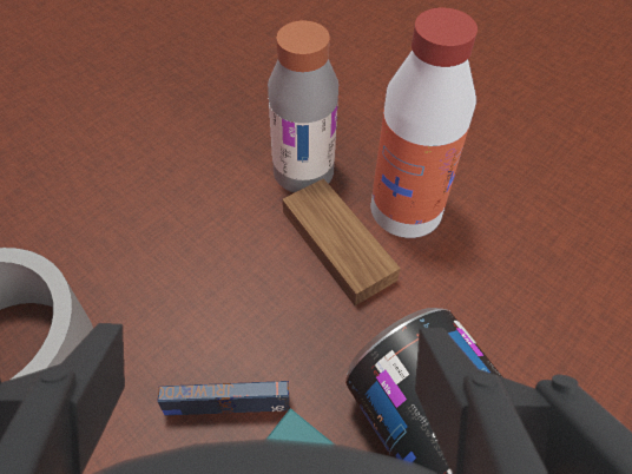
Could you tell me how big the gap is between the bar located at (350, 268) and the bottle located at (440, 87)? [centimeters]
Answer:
1.6
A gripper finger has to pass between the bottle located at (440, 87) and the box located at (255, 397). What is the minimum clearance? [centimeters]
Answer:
12.6
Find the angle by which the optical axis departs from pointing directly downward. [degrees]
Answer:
34
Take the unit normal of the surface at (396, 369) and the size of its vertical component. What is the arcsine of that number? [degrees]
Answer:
59
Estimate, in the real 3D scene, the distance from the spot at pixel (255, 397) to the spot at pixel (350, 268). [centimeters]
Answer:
9.8
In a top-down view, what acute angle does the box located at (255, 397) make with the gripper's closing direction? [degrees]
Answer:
2
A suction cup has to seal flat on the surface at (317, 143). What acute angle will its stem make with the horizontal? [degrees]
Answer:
0
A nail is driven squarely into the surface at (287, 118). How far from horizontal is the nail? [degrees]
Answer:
0
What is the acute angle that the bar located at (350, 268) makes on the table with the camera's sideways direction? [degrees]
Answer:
57
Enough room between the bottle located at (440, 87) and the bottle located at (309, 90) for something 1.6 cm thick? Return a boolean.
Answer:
true
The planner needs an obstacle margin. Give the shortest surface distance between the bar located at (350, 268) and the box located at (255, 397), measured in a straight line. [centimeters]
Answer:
6.7
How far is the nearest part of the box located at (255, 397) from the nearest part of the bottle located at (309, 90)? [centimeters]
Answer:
14.1
